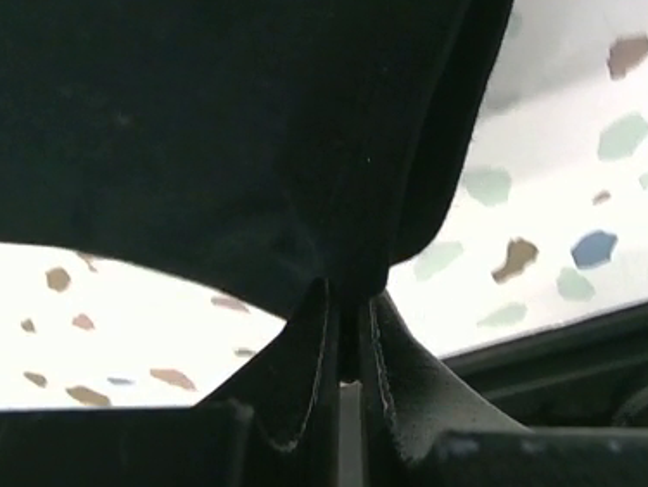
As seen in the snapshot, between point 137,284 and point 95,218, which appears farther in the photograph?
point 137,284

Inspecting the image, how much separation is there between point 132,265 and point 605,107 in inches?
5.59

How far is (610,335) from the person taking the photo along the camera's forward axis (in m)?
0.217

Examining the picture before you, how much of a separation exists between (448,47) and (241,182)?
0.066 meters

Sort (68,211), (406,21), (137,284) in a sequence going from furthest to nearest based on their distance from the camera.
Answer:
(137,284) > (68,211) > (406,21)

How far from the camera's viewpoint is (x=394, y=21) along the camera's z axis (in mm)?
144

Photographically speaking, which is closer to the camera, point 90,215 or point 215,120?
point 215,120

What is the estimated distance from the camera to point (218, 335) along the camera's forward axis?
23.6 cm

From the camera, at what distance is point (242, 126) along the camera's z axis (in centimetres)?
17.0

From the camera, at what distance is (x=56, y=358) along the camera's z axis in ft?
0.841

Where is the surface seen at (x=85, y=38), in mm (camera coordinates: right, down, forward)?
(-54, -46, 154)

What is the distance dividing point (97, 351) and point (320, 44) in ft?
0.500

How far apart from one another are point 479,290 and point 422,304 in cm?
1.9

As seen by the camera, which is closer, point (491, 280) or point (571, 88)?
point (571, 88)

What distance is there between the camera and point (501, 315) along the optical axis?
21.6 cm

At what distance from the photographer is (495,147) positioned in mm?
165

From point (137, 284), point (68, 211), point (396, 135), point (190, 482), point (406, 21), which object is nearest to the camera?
point (190, 482)

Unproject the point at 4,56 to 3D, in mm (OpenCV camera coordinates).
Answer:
(-74, -43, 158)

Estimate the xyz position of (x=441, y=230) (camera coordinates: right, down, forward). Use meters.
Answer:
(0.033, -0.004, 0.189)

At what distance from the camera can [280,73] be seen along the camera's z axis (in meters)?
0.158

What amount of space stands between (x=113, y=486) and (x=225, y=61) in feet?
0.445

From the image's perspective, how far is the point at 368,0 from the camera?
141mm
